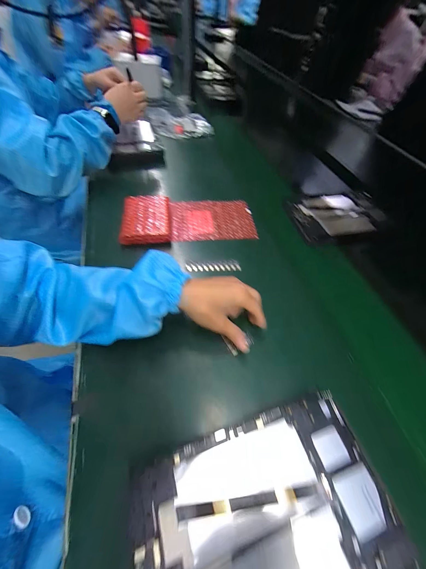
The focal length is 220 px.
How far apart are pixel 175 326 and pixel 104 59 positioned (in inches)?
56.44

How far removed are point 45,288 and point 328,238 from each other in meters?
0.507

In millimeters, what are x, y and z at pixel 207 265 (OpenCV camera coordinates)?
(-11, -35, 403)

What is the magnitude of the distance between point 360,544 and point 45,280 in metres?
0.431

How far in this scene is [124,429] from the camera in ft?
0.878

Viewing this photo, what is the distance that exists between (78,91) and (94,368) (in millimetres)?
806

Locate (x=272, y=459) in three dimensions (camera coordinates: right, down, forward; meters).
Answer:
(0.063, 0.187, 0.233)

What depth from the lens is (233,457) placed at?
233 mm

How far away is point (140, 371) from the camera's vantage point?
311 millimetres

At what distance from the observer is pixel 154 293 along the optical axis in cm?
25.6

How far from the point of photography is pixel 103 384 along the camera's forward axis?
291 millimetres

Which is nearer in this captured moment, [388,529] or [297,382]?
[388,529]

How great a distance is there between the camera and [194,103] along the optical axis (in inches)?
35.80

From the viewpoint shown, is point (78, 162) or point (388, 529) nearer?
point (388, 529)

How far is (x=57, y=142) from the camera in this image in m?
0.450

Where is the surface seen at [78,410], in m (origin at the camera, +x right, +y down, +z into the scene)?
(-0.165, 0.155, 0.268)

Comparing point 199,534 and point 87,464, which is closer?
point 199,534

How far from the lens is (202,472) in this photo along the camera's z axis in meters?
0.224

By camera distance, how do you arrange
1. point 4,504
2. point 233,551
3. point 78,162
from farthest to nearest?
point 78,162
point 4,504
point 233,551

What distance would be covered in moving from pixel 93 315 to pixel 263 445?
0.254m

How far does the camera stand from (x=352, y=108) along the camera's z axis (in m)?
1.070

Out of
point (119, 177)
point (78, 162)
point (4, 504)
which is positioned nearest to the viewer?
point (4, 504)

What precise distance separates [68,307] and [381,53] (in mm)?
2353
